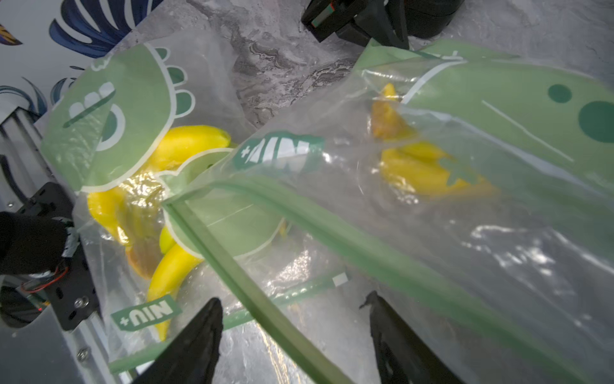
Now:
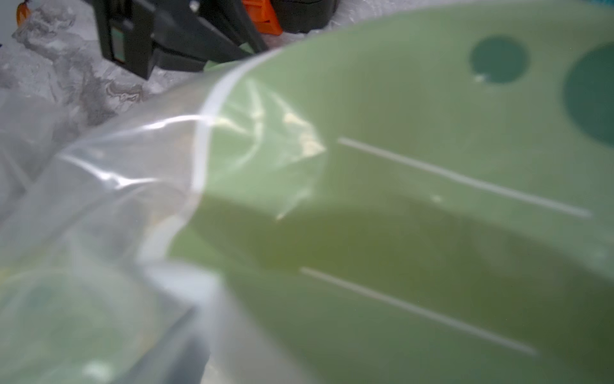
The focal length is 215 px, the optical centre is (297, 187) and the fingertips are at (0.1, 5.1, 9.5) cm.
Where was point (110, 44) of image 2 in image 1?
[317, 14]
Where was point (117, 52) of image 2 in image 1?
[316, 20]
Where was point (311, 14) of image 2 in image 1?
[430, 24]
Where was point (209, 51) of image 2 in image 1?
[380, 33]
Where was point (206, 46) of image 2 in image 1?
[381, 29]
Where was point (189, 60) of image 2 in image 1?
[362, 35]
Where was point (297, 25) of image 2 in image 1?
[416, 30]
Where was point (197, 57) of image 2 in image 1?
[369, 35]
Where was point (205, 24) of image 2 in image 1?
[385, 15]
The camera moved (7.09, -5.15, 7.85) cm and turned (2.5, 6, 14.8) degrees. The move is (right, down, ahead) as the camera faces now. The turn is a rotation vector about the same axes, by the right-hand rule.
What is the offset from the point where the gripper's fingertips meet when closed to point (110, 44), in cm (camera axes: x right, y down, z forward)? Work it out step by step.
Same point in image 1: (317, 14)
Lens distortion: small
Without the rotation = (317, 14) rotated by (-2.5, -6, -14.8) degrees = (252, 31)
Parallax in x = 252 - 110 = 142 px
Pixels from centre = 252 - 297 = -45 px
Depth = (focal length * move right - pixels from centre * move ahead) / parallax = (215 * 7.09 - (-45) * 7.85) / 142 = (1524.35 - (-353.25)) / 142 = 1877.6 / 142 = 13.2 cm
Right of the camera: about -11.5 cm
Down from the camera: about -8.3 cm
Offset = (right, down, depth) - fingertips = (-11.5, -8.3, 13.2) - (0.1, 5.1, 9.5) = (-11.6, -13.4, 3.7) cm
If I closed now, would that point be between the fingertips? no
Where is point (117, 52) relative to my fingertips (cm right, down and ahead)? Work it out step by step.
Same point in image 1: (316, 20)
Lens distortion: small
Without the rotation = (316, 20) rotated by (-2.5, -6, -14.8) degrees = (252, 37)
Parallax in x = 252 - 117 = 135 px
Pixels from centre = 252 - 297 = -45 px
Depth = (focal length * move right - pixels from centre * move ahead) / parallax = (215 * 7.09 - (-45) * 7.85) / 135 = (1524.35 - (-353.25)) / 135 = 1877.6 / 135 = 13.9 cm
Right of the camera: about -11.7 cm
Down from the camera: about -8.2 cm
Offset = (right, down, depth) - fingertips = (-11.7, -8.2, 13.9) - (0.1, 5.1, 9.5) = (-11.8, -13.3, 4.4) cm
If I closed now, would that point be between the fingertips? no
